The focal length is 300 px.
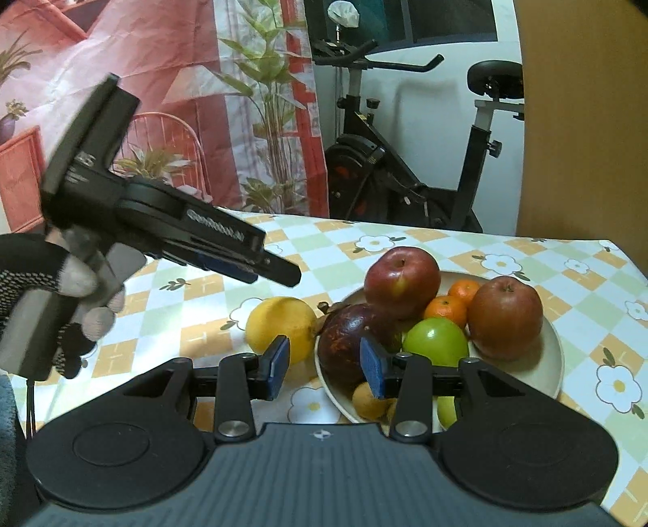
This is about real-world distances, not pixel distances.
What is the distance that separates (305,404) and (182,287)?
0.25m

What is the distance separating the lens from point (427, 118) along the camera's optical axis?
1157mm

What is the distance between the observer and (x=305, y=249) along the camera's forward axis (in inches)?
16.95

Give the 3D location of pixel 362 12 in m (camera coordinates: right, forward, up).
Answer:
(0.235, 1.244, 1.458)

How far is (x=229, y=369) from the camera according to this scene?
88 millimetres

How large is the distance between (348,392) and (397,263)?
114 millimetres

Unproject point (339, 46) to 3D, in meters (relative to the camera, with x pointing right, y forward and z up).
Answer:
(0.081, 1.051, 0.963)

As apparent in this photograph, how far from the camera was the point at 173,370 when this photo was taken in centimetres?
8.1

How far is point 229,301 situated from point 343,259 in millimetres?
154

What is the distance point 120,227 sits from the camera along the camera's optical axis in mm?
141

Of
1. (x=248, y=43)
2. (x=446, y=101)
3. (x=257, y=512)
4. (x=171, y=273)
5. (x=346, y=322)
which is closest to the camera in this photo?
(x=257, y=512)

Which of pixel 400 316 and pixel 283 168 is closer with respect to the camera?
pixel 400 316

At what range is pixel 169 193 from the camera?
5.27 inches

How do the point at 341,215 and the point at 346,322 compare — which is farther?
the point at 341,215

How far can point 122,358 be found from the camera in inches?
10.14

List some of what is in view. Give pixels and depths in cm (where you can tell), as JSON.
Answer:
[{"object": "green apple", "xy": [435, 341], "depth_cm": 17.8}, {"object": "cream plate", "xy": [543, 373], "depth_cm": 17.0}, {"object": "dark purple fruit", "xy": [352, 345]}, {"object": "yellow lemon-like fruit", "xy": [282, 326]}, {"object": "exercise bike", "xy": [405, 183], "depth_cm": 91.7}]

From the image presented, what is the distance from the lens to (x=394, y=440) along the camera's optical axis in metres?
0.06

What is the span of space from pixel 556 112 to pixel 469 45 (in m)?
0.79
